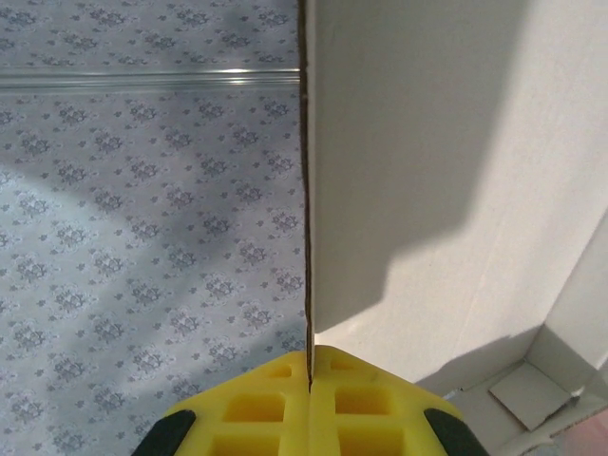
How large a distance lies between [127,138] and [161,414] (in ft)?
1.67

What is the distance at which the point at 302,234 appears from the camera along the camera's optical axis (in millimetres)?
716

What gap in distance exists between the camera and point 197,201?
70.4cm

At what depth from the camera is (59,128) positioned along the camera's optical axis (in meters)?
0.70

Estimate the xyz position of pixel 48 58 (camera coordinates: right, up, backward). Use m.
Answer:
(-0.459, 0.304, -0.657)

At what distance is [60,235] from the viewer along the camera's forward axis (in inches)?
26.23

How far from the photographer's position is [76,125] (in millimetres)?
702

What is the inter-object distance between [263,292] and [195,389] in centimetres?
20.6

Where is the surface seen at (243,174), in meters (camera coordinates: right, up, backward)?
(-0.120, 0.105, -0.723)

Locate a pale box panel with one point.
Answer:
[427,142]

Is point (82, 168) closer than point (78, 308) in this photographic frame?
No

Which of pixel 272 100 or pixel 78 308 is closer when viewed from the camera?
pixel 78 308

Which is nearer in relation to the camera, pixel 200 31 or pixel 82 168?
pixel 200 31

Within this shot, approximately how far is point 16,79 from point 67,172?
0.20 meters

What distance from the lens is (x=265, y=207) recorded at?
2.351 ft

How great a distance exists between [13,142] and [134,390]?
508 millimetres

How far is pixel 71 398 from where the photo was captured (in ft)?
2.04

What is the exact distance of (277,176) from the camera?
731mm
